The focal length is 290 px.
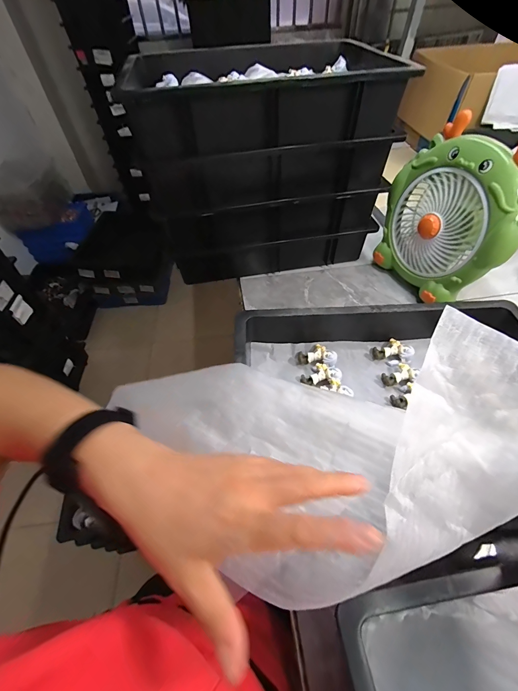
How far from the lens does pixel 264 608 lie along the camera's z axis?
0.372 m

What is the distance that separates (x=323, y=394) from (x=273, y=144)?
1.190ft

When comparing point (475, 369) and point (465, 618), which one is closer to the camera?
point (475, 369)

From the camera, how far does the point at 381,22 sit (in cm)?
131.5

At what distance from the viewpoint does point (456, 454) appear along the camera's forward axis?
0.244 m

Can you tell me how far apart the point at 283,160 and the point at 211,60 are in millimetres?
309

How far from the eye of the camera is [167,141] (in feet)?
1.370

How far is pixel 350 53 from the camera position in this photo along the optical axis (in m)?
0.547

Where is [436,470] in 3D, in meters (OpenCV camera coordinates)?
(0.144, 0.101, 0.238)

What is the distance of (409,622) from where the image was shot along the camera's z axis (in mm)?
302

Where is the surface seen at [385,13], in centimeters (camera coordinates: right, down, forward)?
(55.6, -146.2, 129.3)

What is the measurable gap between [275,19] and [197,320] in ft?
5.649

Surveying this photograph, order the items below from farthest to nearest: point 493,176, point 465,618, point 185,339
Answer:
point 185,339 → point 493,176 → point 465,618

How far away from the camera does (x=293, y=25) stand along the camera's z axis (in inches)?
65.15

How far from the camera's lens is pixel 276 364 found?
0.493m

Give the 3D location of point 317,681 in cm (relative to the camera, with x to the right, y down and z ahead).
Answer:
(5.8, 33.4, 29.2)

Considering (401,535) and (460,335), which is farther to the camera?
(460,335)

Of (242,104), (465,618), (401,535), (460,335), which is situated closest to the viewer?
(401,535)

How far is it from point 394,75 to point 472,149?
15.7 cm

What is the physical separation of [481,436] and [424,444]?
0.174 ft

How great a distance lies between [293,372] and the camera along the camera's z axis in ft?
1.599

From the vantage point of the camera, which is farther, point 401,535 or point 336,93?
point 336,93

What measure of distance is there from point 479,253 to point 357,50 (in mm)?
436
